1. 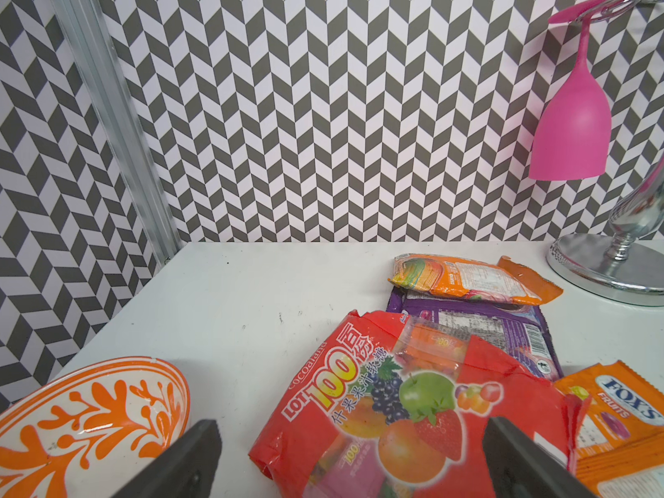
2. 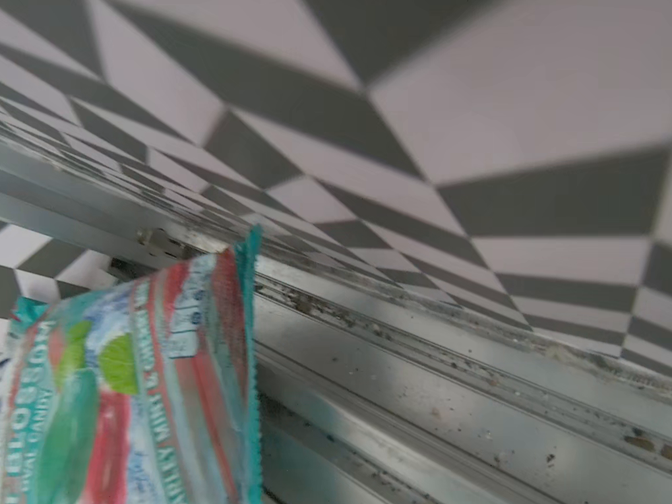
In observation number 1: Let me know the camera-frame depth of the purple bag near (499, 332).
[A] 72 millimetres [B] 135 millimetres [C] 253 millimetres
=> [C]
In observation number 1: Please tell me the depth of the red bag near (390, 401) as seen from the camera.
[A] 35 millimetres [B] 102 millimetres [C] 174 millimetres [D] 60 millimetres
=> [C]
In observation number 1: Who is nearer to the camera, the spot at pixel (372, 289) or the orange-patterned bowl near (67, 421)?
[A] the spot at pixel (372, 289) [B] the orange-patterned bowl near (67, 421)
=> [B]
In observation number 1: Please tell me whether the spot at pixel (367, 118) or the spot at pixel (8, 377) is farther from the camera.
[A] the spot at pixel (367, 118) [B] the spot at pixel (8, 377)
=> [A]
